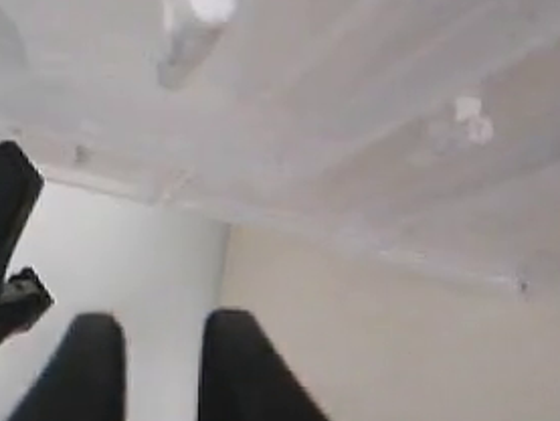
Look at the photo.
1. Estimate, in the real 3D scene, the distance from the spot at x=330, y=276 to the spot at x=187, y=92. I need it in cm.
40.2
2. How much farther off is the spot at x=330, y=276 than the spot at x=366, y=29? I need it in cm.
43.3
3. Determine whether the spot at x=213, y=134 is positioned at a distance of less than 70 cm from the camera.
Yes
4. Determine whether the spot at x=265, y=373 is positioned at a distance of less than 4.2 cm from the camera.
No
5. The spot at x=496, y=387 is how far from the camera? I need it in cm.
41.7
